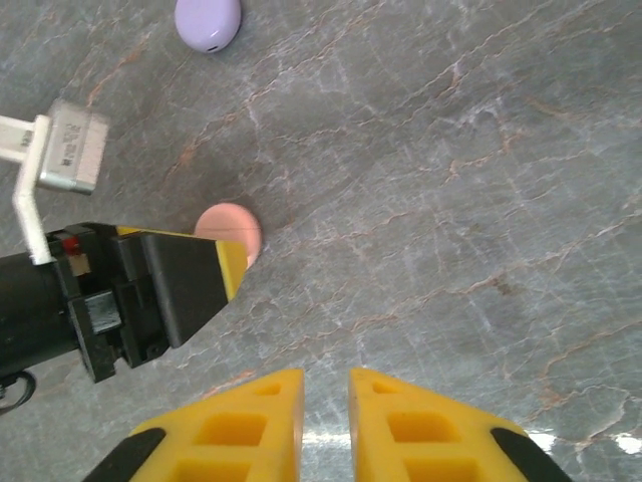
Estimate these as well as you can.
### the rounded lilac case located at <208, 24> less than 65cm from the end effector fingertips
yes

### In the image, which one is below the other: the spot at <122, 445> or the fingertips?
the spot at <122, 445>

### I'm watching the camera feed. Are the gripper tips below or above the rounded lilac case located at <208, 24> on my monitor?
below

